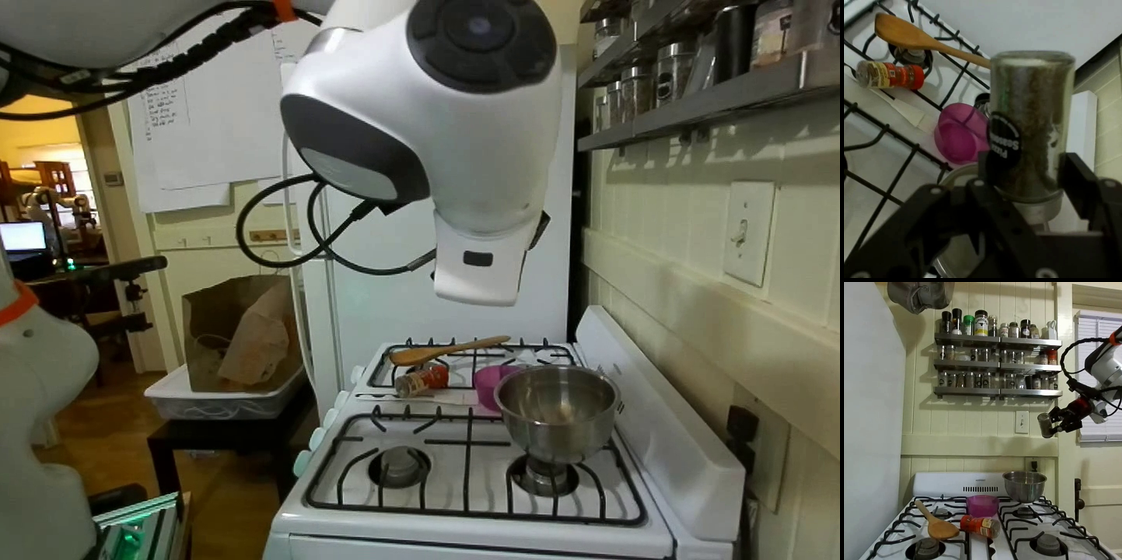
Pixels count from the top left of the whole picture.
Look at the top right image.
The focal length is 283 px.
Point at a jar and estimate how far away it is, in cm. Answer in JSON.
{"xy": [1030, 112], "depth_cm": 13.3}
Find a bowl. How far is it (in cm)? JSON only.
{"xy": [956, 170], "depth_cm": 38.2}
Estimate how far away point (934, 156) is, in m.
0.51
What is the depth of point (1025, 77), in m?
0.13
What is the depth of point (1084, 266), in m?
0.08
